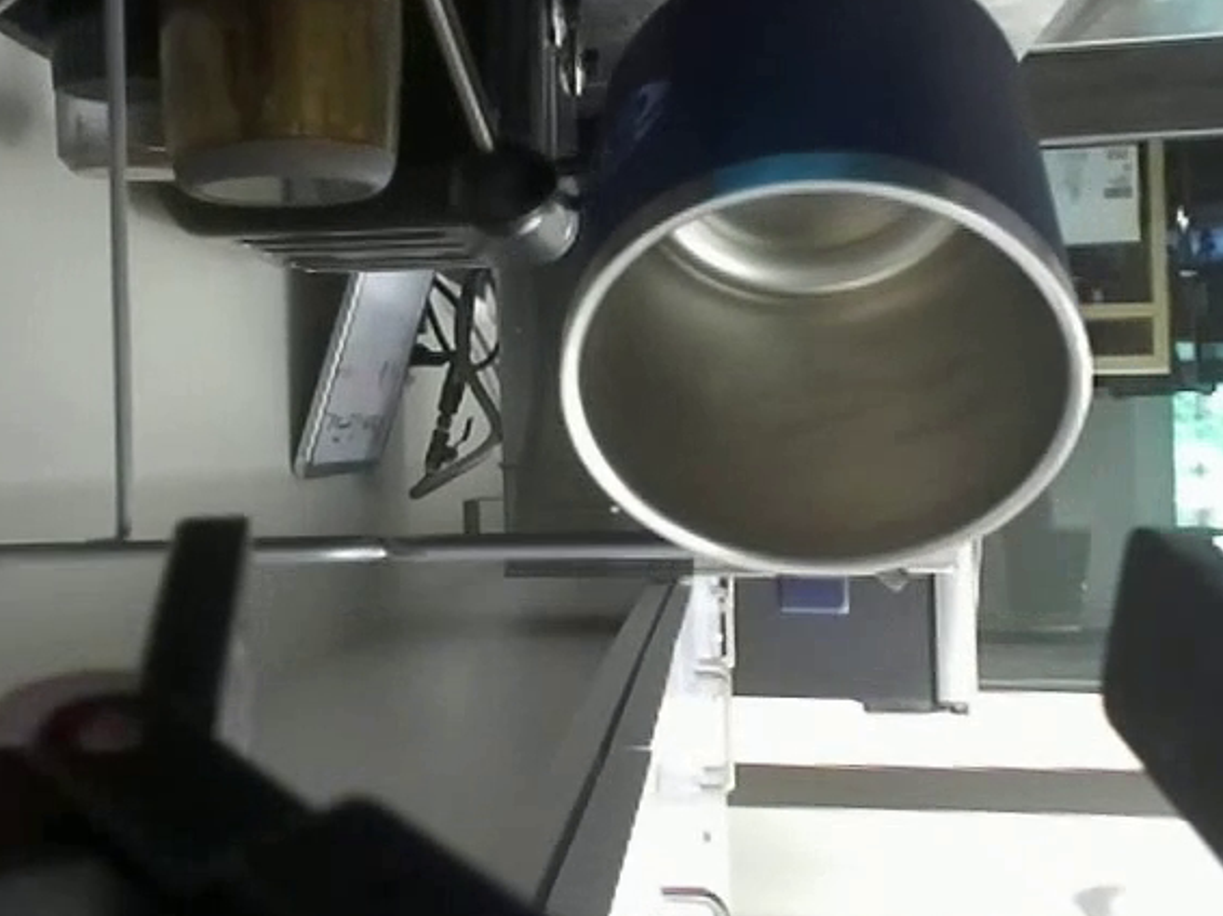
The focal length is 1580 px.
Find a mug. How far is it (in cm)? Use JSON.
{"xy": [830, 273], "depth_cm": 32.6}
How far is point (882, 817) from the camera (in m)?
4.394
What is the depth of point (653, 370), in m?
0.318
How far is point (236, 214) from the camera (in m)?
0.972
